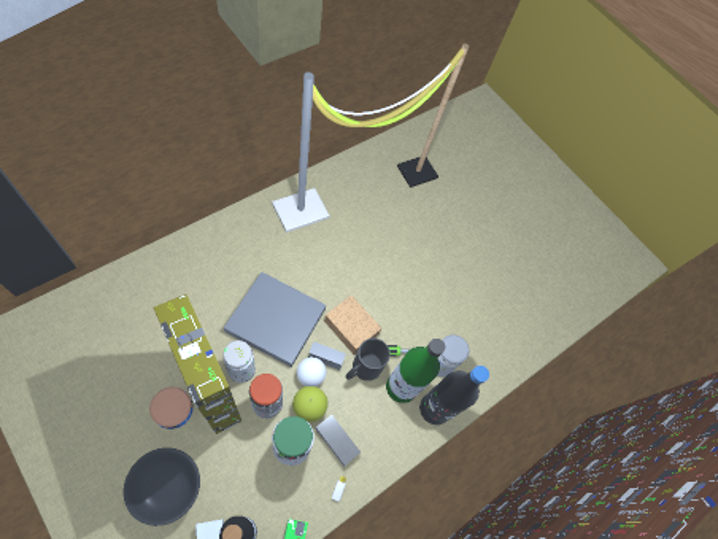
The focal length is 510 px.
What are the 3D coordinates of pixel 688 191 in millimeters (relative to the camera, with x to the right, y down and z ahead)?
(830, -194, 1299)

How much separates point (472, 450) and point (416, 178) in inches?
44.71

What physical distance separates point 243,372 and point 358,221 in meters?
0.53

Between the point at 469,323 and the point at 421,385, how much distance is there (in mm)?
318

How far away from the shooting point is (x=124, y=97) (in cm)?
253.0

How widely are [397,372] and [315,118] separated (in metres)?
1.89

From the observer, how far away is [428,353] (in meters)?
0.93

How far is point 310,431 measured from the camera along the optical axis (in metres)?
0.97

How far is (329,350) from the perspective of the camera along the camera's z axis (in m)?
1.15

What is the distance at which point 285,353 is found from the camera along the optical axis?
114.8cm

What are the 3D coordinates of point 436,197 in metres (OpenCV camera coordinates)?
(0.218, -0.200, 1.449)

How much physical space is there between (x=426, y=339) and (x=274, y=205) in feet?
1.73

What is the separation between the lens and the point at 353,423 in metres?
1.13

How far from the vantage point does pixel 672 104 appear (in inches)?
48.70

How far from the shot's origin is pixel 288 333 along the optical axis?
117.2 centimetres

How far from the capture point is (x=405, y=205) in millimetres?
1422

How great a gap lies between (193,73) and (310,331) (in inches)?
79.32

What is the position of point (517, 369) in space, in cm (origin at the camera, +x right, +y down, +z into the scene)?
(38.9, 24.8, 124.2)
